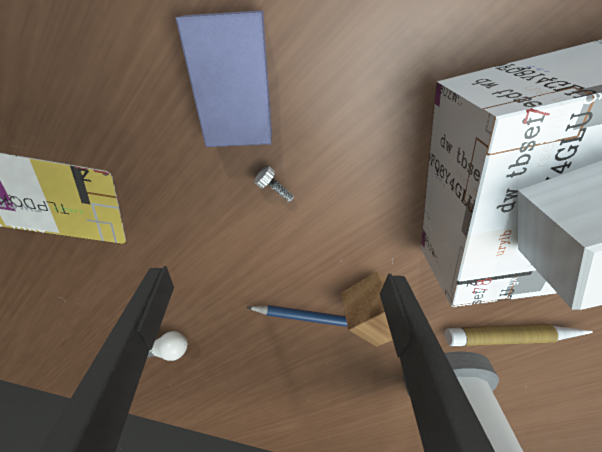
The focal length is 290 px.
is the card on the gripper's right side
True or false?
false

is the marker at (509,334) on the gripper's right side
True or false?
true

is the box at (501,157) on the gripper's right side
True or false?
true

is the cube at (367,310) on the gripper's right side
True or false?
true

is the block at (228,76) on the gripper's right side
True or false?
false

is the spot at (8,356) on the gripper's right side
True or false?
false

